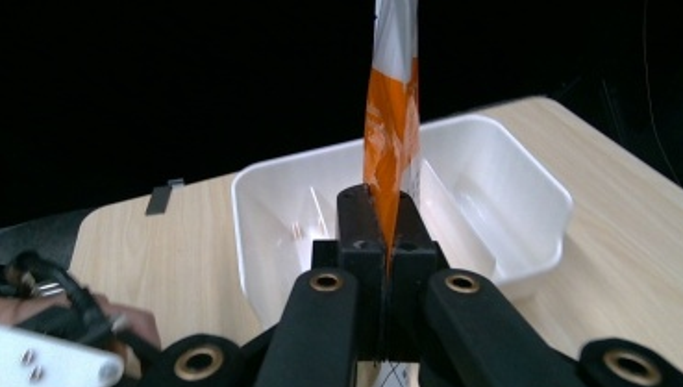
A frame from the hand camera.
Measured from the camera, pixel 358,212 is 9.8 cm away.
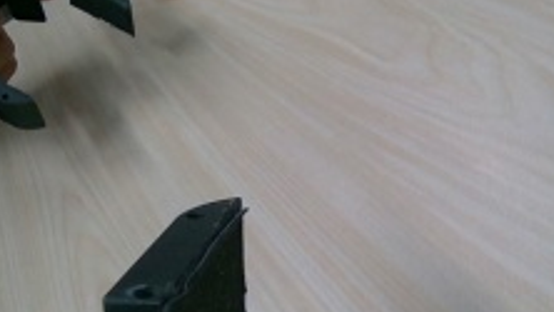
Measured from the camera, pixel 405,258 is 17.6 cm away.
